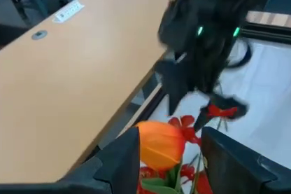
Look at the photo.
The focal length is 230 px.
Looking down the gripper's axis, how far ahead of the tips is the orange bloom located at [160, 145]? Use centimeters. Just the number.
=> 4.0
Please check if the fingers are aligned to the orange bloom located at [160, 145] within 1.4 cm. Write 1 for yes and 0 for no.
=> 0
